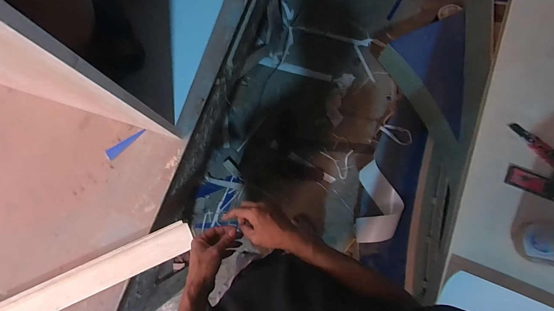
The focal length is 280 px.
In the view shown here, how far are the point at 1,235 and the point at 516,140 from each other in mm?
1214

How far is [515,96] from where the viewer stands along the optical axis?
664 mm

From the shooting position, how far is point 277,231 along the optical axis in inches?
21.66

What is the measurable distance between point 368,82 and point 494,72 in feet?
3.001

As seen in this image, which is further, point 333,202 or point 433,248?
point 333,202

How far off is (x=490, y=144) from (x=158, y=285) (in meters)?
1.091

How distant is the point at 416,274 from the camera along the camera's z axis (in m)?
1.195

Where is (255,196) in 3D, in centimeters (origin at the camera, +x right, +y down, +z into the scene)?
(-11.2, 22.1, 150.8)

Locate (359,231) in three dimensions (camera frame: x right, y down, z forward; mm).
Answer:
(391, 361, 1331)

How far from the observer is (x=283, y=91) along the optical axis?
156.5cm

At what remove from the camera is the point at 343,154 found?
1.521 m

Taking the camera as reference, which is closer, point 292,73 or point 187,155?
point 187,155

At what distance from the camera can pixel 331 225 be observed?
1451 mm

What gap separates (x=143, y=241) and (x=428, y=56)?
1.265 metres

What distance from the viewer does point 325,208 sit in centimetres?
147.9

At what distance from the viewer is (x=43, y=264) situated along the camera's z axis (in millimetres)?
664

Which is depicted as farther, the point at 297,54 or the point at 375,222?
the point at 297,54

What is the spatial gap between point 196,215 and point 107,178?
32.16 inches

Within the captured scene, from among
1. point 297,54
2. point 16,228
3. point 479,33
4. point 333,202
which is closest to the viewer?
point 16,228

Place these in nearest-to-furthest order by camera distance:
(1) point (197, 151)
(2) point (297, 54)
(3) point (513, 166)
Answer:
(3) point (513, 166) → (1) point (197, 151) → (2) point (297, 54)

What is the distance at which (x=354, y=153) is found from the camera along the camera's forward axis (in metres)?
1.503

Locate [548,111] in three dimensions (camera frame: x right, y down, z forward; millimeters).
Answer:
(606, -99, 625)

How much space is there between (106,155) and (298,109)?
3.433 ft
